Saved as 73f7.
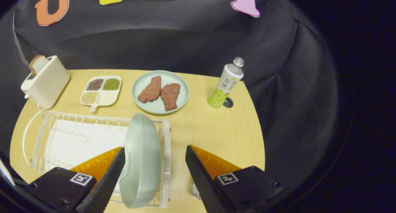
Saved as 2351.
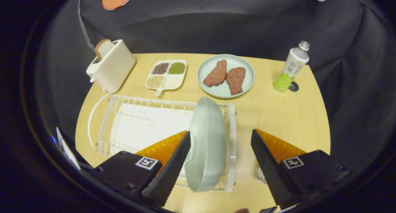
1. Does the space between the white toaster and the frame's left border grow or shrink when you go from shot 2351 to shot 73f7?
Shrink.
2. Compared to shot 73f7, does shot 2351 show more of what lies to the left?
Yes.
